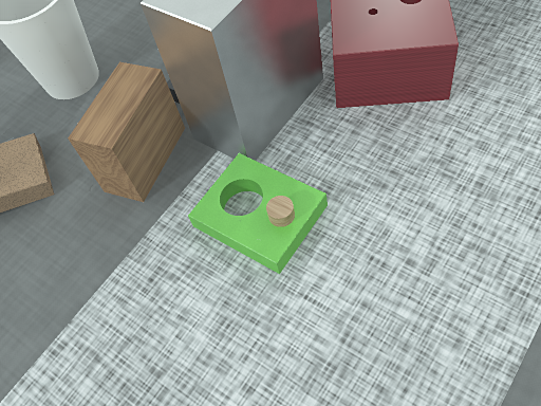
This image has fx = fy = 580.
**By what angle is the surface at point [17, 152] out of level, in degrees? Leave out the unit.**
8

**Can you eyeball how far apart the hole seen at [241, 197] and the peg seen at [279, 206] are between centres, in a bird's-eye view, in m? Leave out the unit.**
0.031

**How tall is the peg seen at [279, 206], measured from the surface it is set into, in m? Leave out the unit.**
0.010

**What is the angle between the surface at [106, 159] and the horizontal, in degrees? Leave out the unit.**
90

